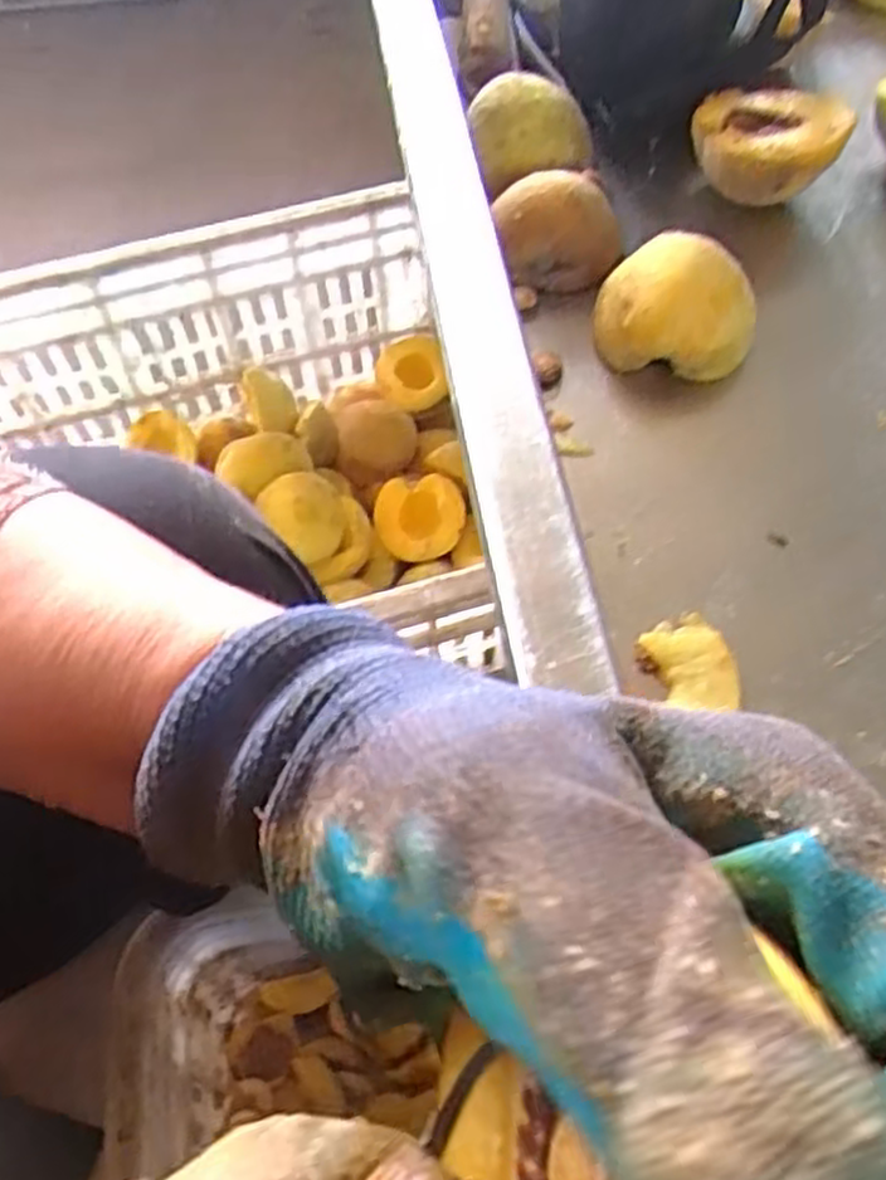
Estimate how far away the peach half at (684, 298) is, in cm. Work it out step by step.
Edge pixels: (593, 307), (756, 307)
Physical size: about 6.6 cm
Size in the image = 756 - 593 = 163 px
Focal length: about 910 px
Distance = focal length * physical size / size in the image = 910 * 6.6 / 163 = 36.8 cm
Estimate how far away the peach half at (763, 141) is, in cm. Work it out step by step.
Edge pixels: (690, 130), (854, 130)
Physical size: about 7.6 cm
Size in the image = 854 - 690 = 164 px
Distance = focal length * physical size / size in the image = 910 * 7.6 / 164 = 42.2 cm
